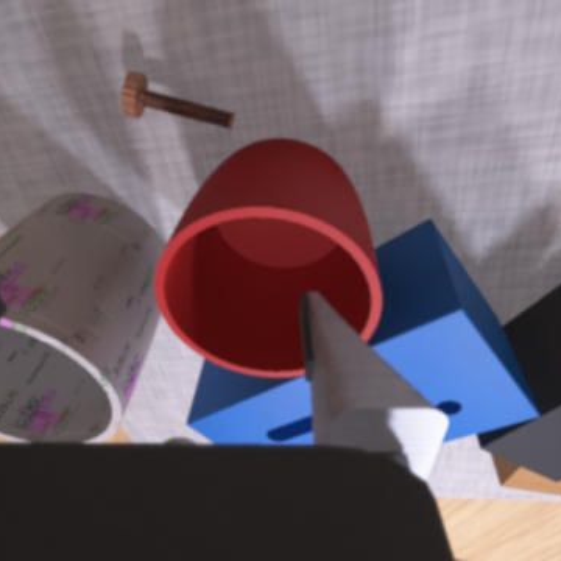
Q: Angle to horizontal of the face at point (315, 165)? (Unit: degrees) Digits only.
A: 85
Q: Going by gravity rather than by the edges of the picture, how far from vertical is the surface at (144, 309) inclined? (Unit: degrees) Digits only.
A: 2
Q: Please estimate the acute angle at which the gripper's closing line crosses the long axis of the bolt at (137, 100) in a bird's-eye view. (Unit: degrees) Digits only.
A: 13
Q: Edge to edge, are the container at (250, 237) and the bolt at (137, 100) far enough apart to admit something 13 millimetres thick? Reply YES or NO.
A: NO
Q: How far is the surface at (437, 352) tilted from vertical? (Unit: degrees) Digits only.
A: 90
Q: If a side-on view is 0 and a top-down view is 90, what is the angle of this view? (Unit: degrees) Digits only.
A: 50
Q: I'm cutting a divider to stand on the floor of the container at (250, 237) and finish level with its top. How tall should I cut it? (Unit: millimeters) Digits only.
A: 55
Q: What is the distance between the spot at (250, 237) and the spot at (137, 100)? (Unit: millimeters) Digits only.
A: 68
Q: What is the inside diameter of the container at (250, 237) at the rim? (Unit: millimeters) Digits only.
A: 64
